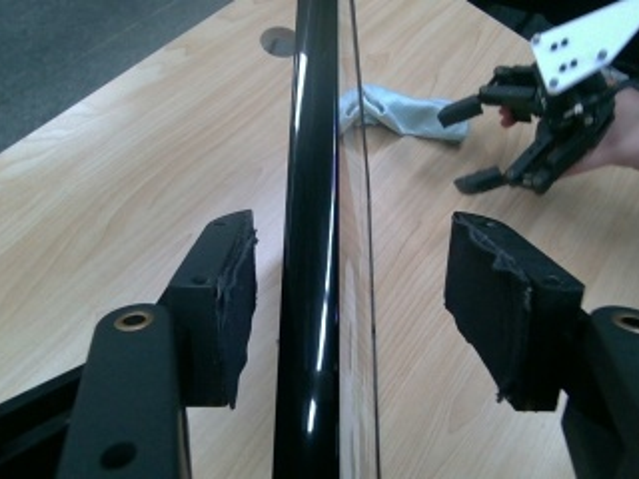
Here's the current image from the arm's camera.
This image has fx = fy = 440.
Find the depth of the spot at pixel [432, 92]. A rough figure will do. 0.51 meters
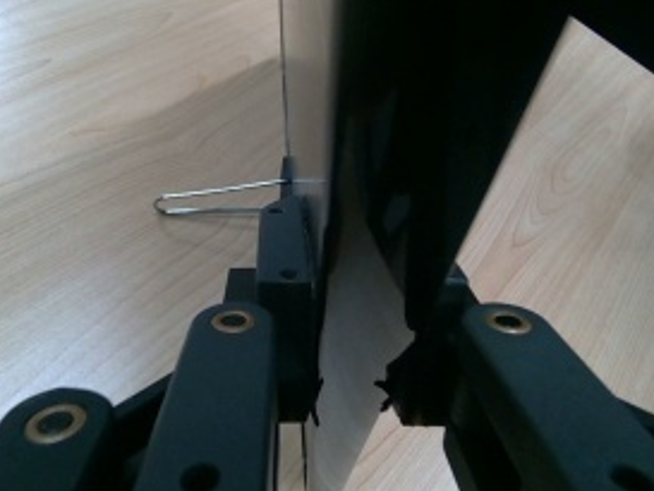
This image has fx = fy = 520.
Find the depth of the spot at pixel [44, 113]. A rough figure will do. 0.28 meters
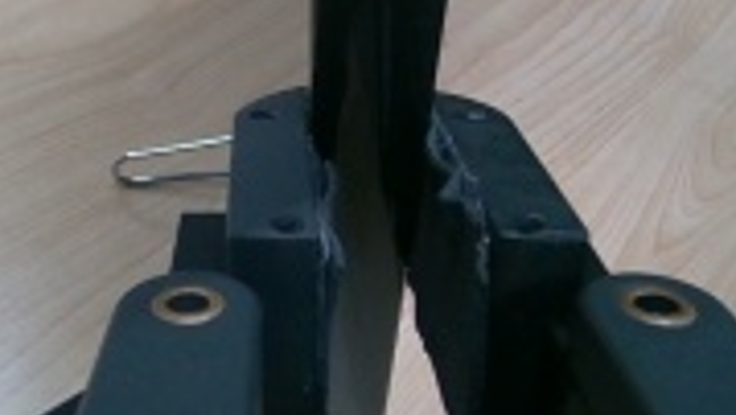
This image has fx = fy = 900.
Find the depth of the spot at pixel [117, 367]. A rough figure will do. 0.07 meters
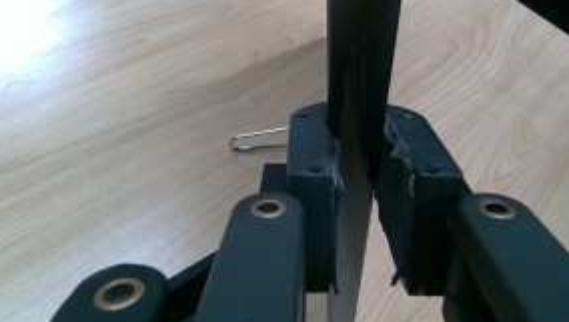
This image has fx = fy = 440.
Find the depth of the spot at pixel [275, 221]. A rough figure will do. 0.07 meters
